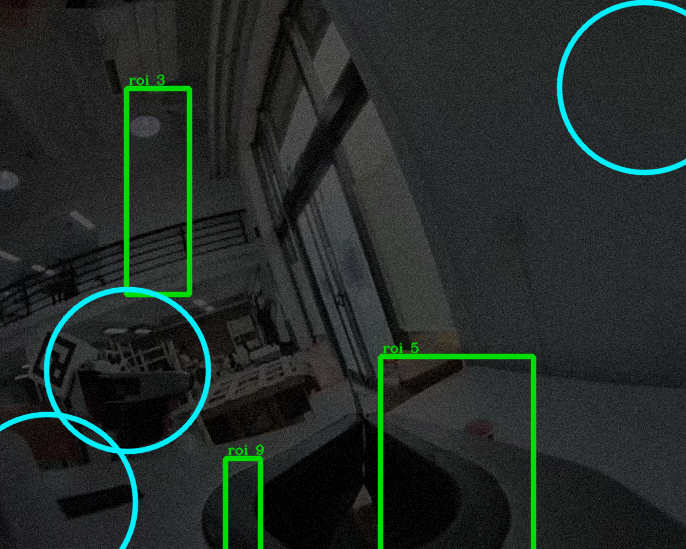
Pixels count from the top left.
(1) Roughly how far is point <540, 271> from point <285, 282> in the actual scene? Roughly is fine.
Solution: Approximately 4.0 m.
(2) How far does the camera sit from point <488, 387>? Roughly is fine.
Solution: Approximately 0.7 m.
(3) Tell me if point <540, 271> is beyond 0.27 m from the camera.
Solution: Yes.
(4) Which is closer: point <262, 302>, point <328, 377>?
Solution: Point <328, 377>.
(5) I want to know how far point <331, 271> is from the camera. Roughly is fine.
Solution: Approximately 2.7 m.
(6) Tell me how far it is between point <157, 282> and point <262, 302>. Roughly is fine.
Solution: Approximately 2.2 m.
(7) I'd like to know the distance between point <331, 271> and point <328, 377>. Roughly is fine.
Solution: Approximately 1.5 m.
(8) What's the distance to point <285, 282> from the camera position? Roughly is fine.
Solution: Approximately 4.3 m.
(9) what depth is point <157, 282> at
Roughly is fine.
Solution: Approximately 4.4 m.
